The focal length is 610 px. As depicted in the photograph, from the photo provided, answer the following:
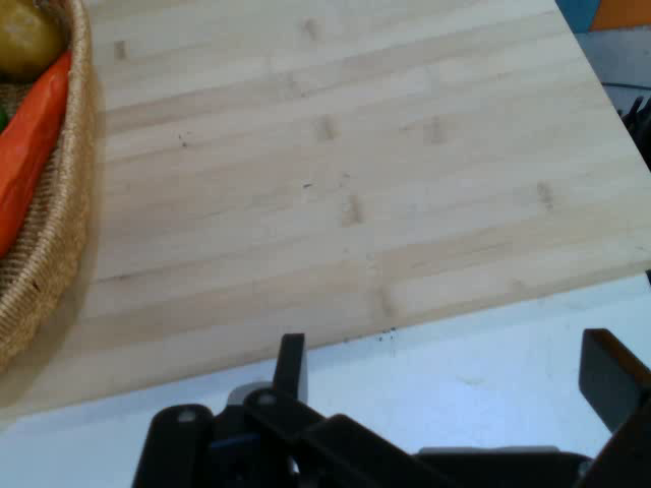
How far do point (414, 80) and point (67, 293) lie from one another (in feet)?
0.953

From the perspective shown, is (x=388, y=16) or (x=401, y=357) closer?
(x=401, y=357)

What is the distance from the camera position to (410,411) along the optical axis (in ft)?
1.177

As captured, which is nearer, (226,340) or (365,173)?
(226,340)

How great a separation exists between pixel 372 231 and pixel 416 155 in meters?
0.069

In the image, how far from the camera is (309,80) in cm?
47.8

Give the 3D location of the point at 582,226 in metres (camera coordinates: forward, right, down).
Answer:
(0.402, 0.166, -0.011)

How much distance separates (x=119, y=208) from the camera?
435 mm

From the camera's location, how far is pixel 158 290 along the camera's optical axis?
404mm

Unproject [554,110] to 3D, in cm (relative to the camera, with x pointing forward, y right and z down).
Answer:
(44.5, 16.4, -9.6)

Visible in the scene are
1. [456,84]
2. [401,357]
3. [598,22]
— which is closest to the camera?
[401,357]

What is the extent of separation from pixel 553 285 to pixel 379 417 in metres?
0.136

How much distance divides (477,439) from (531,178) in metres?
0.180

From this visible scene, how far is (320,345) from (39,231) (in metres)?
0.207

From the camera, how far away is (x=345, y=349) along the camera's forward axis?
1.244 ft

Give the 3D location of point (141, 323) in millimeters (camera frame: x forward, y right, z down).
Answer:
(395, -118, 52)

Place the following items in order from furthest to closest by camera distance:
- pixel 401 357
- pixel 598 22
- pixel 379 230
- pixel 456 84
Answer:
pixel 598 22
pixel 456 84
pixel 379 230
pixel 401 357

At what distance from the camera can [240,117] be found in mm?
466

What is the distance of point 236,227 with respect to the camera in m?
0.422

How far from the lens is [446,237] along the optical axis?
0.406 m

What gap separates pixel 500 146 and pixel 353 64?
0.437ft

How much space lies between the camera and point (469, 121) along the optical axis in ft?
1.467

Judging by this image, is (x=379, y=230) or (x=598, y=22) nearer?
(x=379, y=230)
